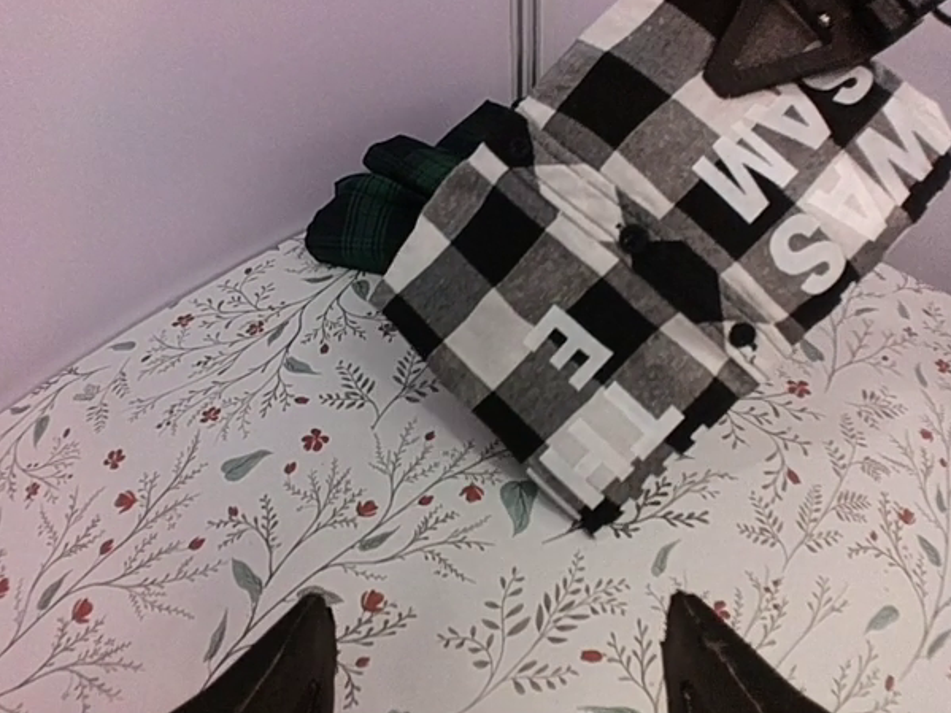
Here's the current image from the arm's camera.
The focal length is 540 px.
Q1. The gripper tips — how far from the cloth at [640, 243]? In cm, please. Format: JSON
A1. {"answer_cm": 18.4}

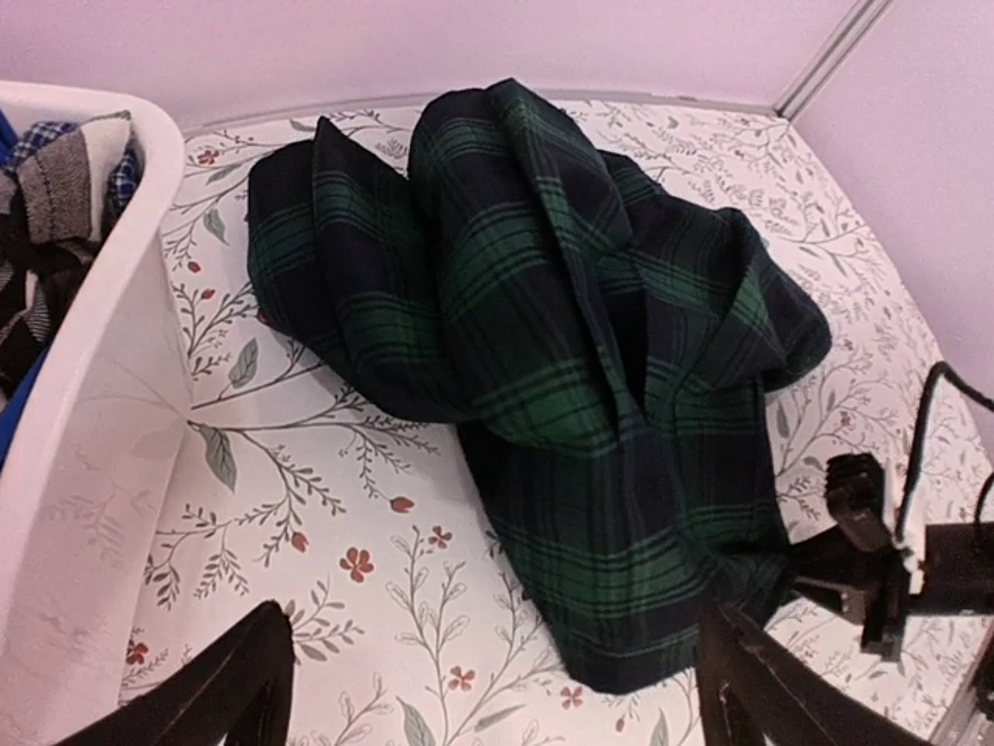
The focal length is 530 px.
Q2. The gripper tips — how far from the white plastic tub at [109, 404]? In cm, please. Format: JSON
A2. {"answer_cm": 12.2}

